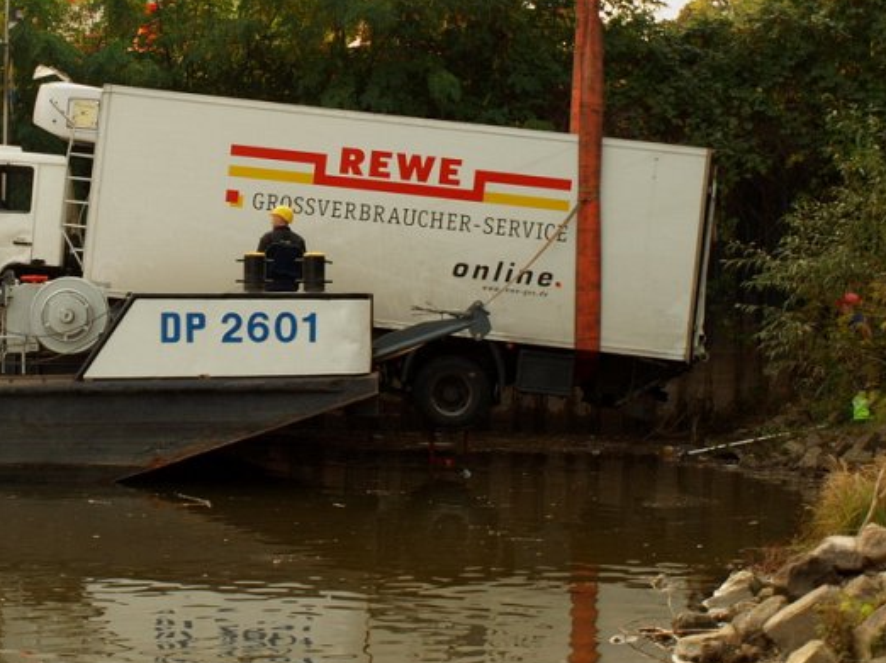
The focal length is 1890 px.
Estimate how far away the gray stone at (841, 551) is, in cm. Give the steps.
Endpoints: (810, 553), (863, 553)
Actual size ≈ 29.2 cm
Apparent size = 863 - 810 = 53 px
Distance = focal length · actual size / apparent size = 1890 · 29.2 / 53 = 1041.3 cm
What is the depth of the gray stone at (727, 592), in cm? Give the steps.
Endpoints: (708, 612), (752, 571)
Actual size ≈ 36.5 cm
Apparent size = √((752 - 708)² + (612 - 571)²) = 60 px
Distance = focal length · actual size / apparent size = 1890 · 36.5 / 60 = 1149.8 cm
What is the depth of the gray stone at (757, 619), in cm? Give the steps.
Endpoints: (736, 632), (786, 599)
Actual size ≈ 32.5 cm
Apparent size = √((786 - 736)² + (632 - 599)²) = 60 px
Distance = focal length · actual size / apparent size = 1890 · 32.5 / 60 = 1023.8 cm
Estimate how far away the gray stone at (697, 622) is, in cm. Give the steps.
Endpoints: (672, 627), (715, 618)
Actual size ≈ 25.8 cm
Apparent size = √((715 - 672)² + (627 - 618)²) = 44 px
Distance = focal length · actual size / apparent size = 1890 · 25.8 / 44 = 1108.2 cm
